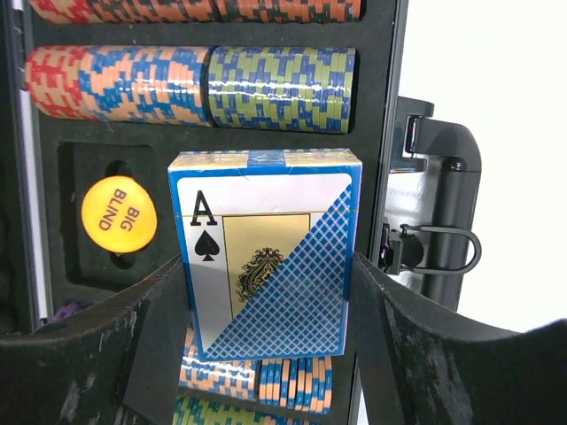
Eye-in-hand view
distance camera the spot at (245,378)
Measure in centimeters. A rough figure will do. Depth: 19 centimeters.
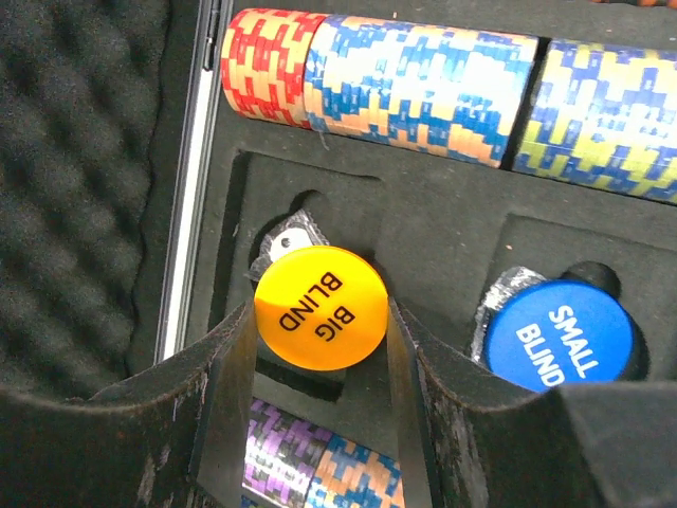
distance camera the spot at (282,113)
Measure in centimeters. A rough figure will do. Depth: 15 centimeters.
